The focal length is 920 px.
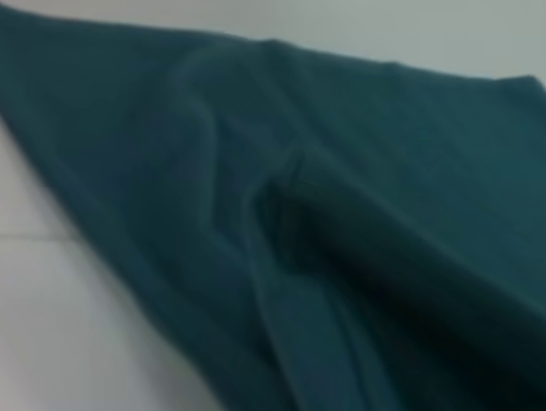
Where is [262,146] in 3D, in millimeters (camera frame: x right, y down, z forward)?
(-5, -28, 440)

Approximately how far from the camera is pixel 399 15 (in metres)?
0.689

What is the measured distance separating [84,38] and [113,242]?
0.565 ft

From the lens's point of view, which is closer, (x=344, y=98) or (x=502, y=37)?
(x=344, y=98)

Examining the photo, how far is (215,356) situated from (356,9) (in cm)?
42.5

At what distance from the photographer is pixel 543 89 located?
63.2cm

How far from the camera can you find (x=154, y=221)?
35.9cm

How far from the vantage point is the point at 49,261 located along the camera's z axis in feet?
1.071

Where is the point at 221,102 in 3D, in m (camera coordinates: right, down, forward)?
(-0.026, -0.051, 0.467)

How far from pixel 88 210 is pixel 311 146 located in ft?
0.463

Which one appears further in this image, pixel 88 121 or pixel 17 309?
pixel 88 121

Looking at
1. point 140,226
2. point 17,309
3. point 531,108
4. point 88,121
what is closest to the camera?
point 17,309

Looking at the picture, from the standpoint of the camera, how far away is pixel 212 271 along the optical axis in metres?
0.343

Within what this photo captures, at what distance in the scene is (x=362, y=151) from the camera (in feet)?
1.550

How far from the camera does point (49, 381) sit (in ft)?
0.913

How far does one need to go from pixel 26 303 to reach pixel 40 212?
0.178ft

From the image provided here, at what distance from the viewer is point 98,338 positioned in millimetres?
300

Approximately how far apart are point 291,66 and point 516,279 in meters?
0.196

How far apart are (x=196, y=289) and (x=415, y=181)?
0.556 ft

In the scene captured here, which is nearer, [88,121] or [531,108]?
[88,121]

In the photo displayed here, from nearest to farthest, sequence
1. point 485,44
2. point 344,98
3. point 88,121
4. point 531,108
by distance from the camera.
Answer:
point 88,121 < point 344,98 < point 531,108 < point 485,44

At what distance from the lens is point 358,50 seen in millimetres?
600

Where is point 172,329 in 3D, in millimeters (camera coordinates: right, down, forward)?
(-33, 41, 305)
